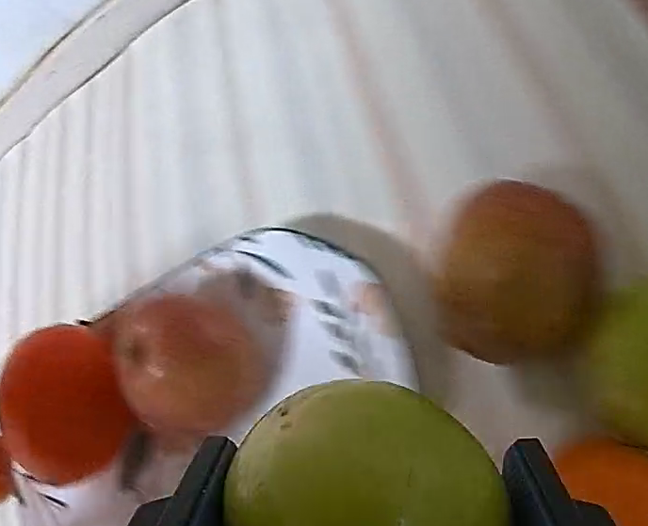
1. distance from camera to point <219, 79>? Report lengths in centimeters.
~36.8 cm
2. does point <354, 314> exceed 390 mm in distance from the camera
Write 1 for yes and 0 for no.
0
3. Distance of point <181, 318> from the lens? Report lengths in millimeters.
~239 mm
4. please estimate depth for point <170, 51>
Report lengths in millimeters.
~411 mm
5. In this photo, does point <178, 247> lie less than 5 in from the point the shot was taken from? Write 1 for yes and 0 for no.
0
